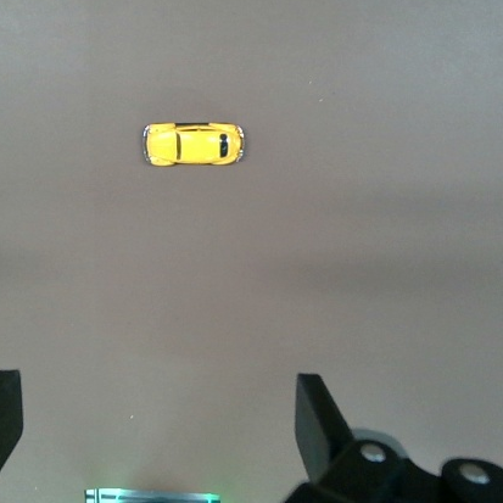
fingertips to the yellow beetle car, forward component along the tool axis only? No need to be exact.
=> 37 cm.
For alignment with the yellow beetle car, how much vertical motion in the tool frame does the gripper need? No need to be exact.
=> Up by 9 cm.
